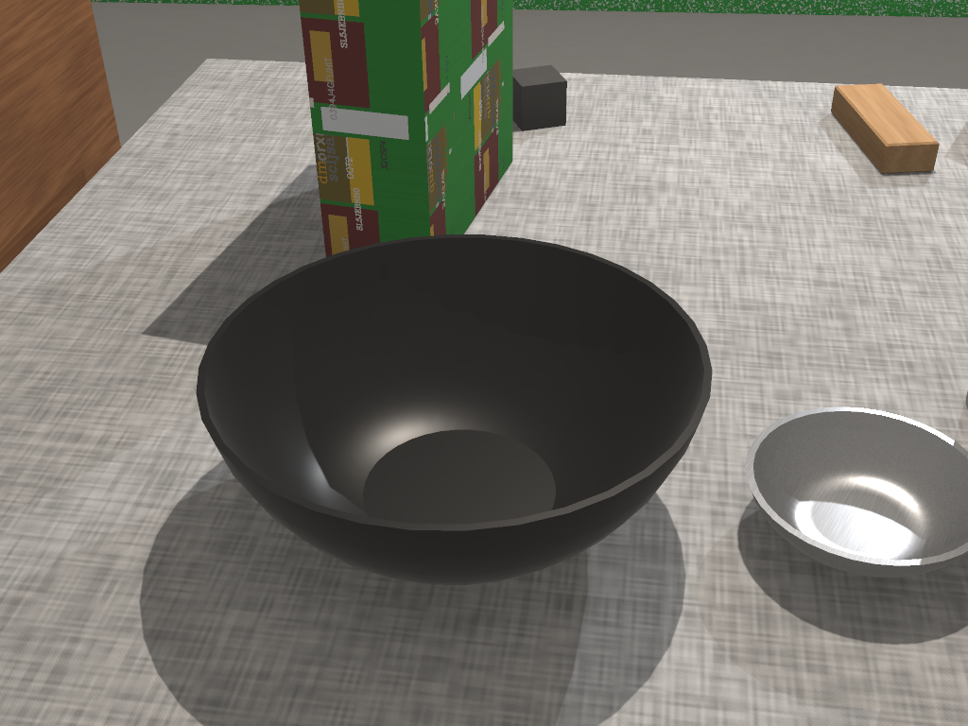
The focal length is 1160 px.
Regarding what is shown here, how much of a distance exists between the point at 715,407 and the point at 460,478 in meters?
0.127

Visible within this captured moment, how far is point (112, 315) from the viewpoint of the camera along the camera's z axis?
0.607m

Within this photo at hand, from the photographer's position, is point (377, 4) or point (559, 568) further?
point (377, 4)

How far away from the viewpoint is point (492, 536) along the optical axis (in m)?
0.371

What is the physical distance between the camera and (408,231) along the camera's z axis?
616 millimetres

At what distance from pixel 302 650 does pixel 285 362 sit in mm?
131

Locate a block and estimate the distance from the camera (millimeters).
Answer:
(884,129), 737 millimeters

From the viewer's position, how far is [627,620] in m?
0.429

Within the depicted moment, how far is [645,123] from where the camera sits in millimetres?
801

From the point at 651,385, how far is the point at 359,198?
0.697 feet

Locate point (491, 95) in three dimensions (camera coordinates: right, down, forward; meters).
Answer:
(0.004, -0.157, 0.681)

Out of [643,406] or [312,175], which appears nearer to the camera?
[643,406]

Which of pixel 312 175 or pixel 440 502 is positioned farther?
pixel 312 175

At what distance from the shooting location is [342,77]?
0.577 meters

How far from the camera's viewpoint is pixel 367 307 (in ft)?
1.712

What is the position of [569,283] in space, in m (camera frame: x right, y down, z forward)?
(0.038, -0.035, 0.516)

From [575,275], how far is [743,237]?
0.190 m

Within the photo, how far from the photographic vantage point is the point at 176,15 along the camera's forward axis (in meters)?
3.672
